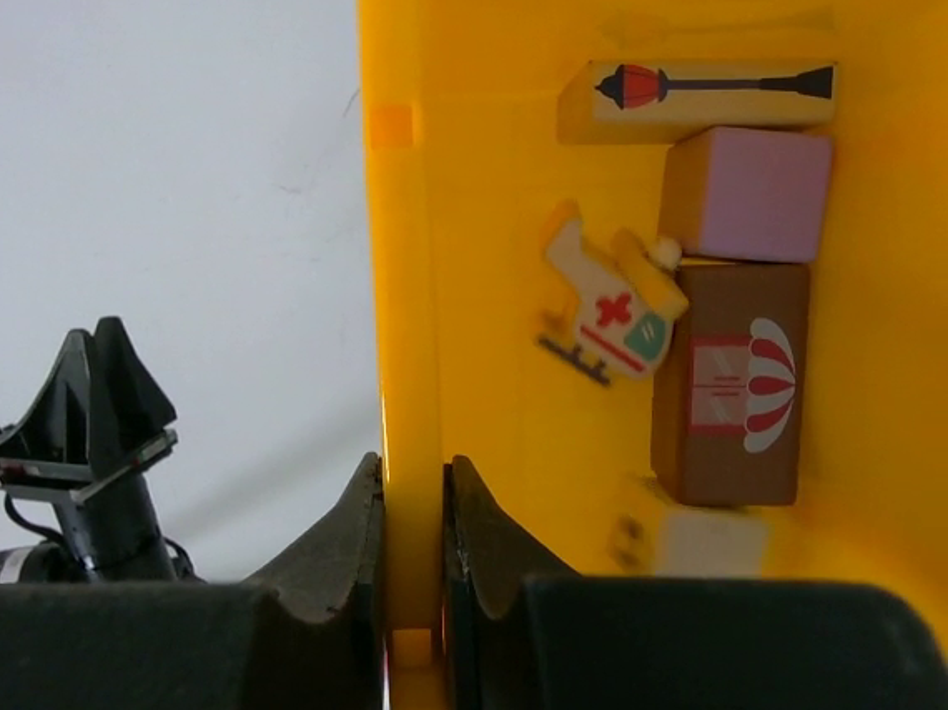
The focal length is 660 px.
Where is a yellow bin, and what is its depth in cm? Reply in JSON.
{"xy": [473, 42], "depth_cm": 18.4}
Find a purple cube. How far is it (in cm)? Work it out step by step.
Pixel: (742, 190)
Edges: (664, 186), (825, 202)
Apparent size = √((825 − 664)² + (202 − 186)²) = 162 px
Real size ≈ 4.5 cm
Depth = focal length × real size ÷ apparent size = 660 × 4.5 ÷ 162 = 18.3 cm
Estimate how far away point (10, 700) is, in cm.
3.1
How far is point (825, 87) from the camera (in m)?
0.18
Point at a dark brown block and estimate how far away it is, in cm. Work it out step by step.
Pixel: (727, 394)
Edges: (723, 504), (735, 265)
Apparent size = √((735 − 723)² + (504 − 265)²) = 239 px
Real size ≈ 7.5 cm
Depth = focal length × real size ÷ apparent size = 660 × 7.5 ÷ 239 = 20.7 cm
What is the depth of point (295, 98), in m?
0.67
